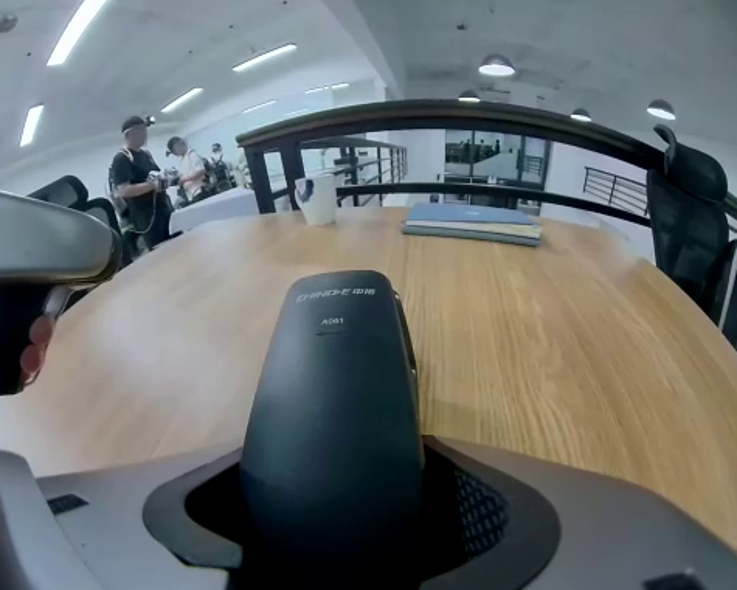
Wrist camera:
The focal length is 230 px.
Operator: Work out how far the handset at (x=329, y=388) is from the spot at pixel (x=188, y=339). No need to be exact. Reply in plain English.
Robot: The actual distance between the handset at (x=329, y=388) and the spot at pixel (x=188, y=339) is close to 20 cm.
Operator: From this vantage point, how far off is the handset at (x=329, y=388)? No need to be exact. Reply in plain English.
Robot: The depth of the handset at (x=329, y=388) is 8 cm.
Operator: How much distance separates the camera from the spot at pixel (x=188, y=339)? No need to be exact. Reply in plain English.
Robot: The z-distance from the camera to the spot at pixel (x=188, y=339) is 19 cm.
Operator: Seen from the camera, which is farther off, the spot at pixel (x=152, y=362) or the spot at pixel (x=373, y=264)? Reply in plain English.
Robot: Checking the spot at pixel (x=152, y=362) against the spot at pixel (x=373, y=264), the farther from the camera turns out to be the spot at pixel (x=373, y=264).
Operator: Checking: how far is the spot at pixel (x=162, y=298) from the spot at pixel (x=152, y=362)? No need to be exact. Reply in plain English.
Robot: Going straight from the spot at pixel (x=162, y=298) to the spot at pixel (x=152, y=362) covers 15 cm.
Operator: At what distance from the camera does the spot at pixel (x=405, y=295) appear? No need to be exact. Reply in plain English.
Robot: The spot at pixel (x=405, y=295) lies at roughly 23 cm from the camera.
